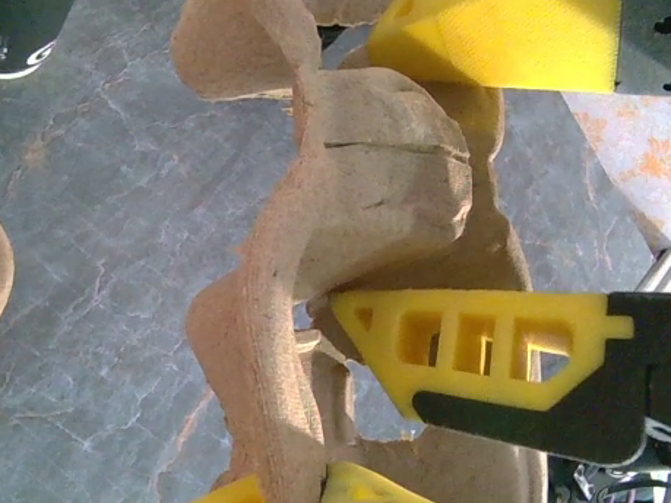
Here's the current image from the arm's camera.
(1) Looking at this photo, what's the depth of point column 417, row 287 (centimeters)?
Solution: Approx. 14.4 centimeters
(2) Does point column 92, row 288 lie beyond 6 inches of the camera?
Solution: Yes
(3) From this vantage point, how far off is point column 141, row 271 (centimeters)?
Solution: Approx. 33.6 centimeters
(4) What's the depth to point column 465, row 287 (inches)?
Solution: Approx. 5.6 inches
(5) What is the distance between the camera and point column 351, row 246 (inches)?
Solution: Approx. 4.2 inches
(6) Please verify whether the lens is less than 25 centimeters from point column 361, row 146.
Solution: Yes
